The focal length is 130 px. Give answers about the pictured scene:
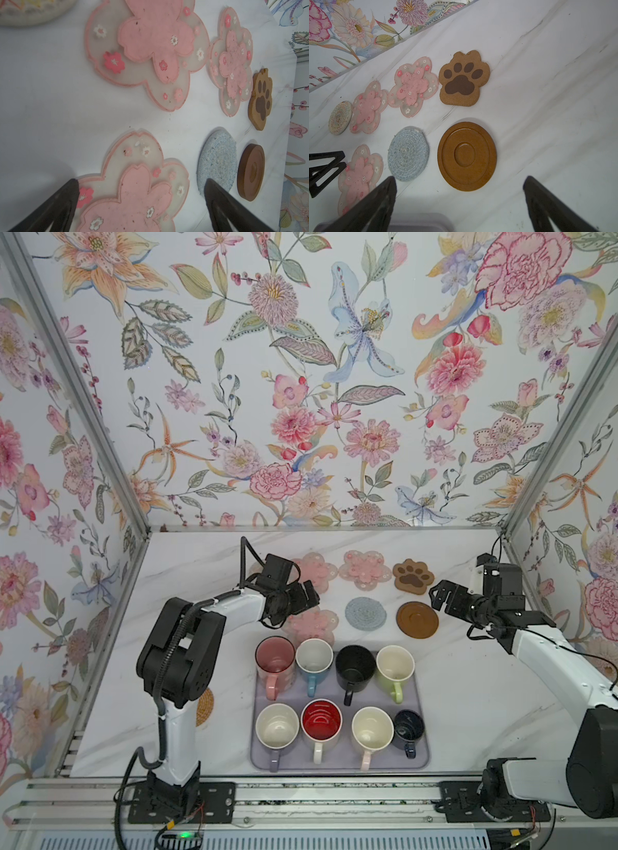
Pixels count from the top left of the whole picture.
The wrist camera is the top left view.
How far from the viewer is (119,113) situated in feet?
0.372

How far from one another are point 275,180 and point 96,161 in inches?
21.65

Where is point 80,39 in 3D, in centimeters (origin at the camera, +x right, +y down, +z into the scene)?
(-5.4, -5.3, 8.9)

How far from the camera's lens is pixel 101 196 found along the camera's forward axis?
10.9 cm

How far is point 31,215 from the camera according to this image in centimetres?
5.8

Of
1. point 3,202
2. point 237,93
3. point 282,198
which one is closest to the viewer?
point 3,202

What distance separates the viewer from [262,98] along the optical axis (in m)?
0.310

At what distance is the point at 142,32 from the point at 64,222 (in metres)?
0.147

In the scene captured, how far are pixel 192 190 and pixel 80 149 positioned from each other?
15.8 cm

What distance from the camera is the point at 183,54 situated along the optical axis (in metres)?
0.155

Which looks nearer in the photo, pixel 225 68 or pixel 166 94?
pixel 166 94

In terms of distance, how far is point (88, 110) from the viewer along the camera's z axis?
0.319 feet

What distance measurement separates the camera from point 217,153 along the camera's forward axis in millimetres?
209

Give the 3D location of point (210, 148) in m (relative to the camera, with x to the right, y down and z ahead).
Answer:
(0.079, 0.043, 0.196)

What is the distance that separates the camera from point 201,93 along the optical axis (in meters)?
0.184

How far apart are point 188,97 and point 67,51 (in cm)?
13.4

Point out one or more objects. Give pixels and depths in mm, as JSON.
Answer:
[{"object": "white marble table", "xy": [18, 100], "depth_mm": 72}, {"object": "paw coaster", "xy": [261, 100], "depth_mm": 303}, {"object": "pink flower coasters", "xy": [148, 50], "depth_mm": 126}, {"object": "near-row pink translucent flower-shaped coaster", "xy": [134, 193], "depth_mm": 129}]

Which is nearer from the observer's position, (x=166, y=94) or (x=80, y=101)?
(x=80, y=101)
